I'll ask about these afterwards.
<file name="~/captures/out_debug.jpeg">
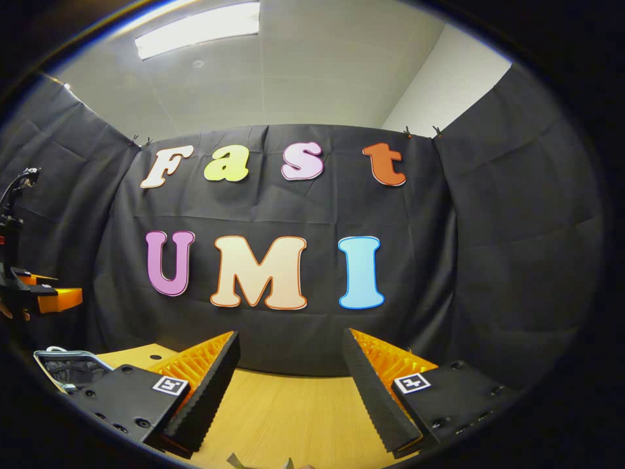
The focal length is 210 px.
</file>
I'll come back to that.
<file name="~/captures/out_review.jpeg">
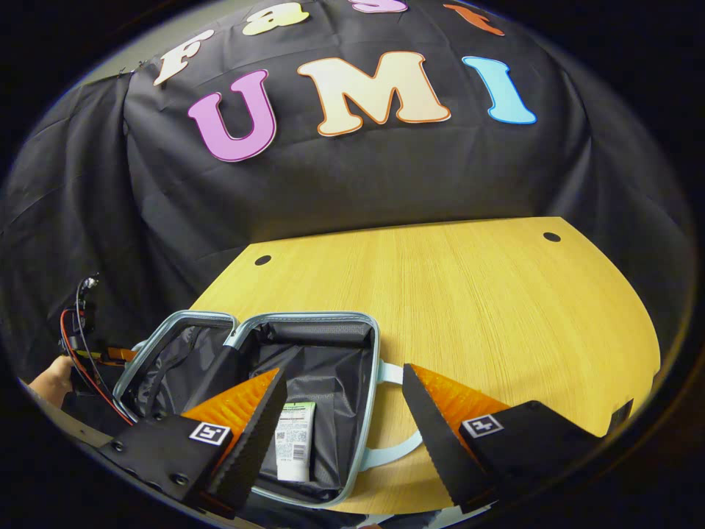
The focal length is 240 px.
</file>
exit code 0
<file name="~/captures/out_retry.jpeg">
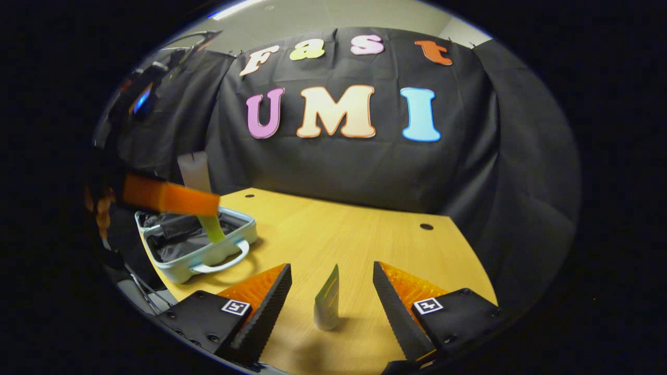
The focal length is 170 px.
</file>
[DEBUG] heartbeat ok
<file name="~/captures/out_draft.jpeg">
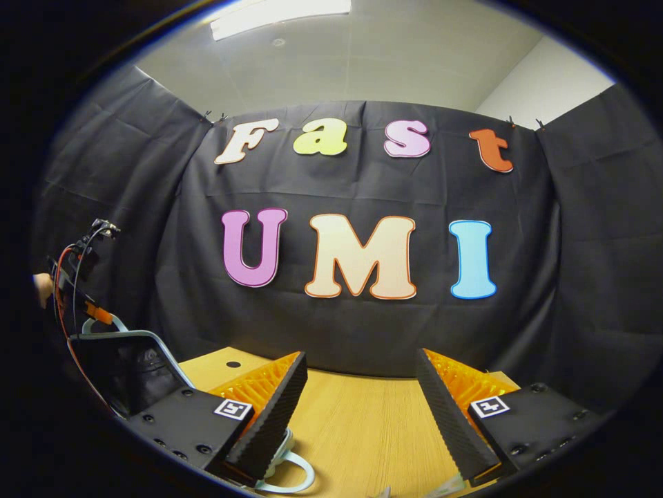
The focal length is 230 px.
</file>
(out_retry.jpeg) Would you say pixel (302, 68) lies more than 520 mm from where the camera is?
Yes
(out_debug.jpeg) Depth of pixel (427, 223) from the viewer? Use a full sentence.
The estimated depth of pixel (427, 223) from the camera is 824 mm.
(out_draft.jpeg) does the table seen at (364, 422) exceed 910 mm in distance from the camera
No
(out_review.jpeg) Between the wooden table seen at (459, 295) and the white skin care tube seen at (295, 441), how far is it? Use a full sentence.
A straight line from the white skin care tube seen at (295, 441) to the wooden table seen at (459, 295) would be 400 mm long.
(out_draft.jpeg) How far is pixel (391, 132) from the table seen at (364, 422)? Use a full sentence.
The direct distance between pixel (391, 132) and the table seen at (364, 422) works out to 1147 mm.
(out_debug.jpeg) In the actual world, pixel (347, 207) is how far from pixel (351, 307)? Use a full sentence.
The segment joining pixel (347, 207) and pixel (351, 307) has a length of 455 mm.
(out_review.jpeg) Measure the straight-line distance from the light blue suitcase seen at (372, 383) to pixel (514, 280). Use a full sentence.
The vector from the light blue suitcase seen at (372, 383) to pixel (514, 280) has a length of 391 mm.
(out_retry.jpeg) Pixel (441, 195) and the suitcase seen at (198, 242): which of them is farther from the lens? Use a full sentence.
Of the pair pixel (441, 195) and the suitcase seen at (198, 242), the one farther out is pixel (441, 195).
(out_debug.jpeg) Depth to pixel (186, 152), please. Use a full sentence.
The image puts pixel (186, 152) at a depth of 899 mm.
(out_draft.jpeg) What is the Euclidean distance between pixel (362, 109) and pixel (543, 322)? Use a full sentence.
distance from pixel (362, 109) to pixel (543, 322) is roughly 1360 mm
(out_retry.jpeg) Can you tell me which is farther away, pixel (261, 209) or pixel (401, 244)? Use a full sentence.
As for pixel (261, 209) and pixel (401, 244), the farther away is pixel (261, 209).
